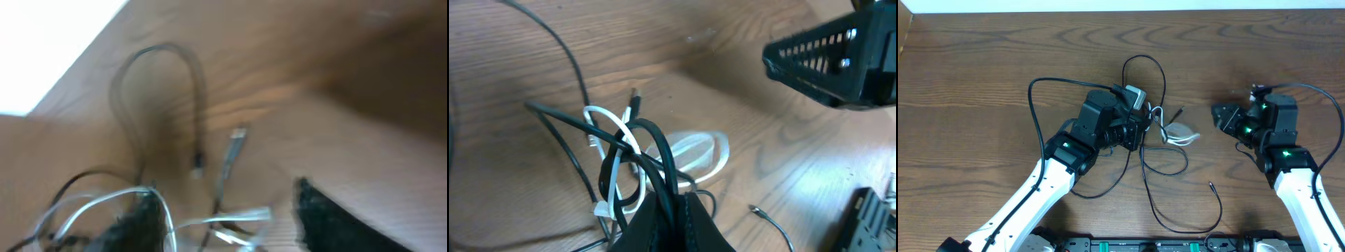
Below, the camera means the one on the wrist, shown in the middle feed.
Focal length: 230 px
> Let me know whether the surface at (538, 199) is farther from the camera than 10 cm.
Yes
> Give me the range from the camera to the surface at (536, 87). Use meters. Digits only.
0.262
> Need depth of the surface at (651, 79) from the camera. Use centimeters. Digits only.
33.7
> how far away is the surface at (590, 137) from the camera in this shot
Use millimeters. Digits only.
267
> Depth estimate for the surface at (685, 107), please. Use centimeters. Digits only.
34.5
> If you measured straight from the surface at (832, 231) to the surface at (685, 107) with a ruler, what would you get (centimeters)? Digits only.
33.1
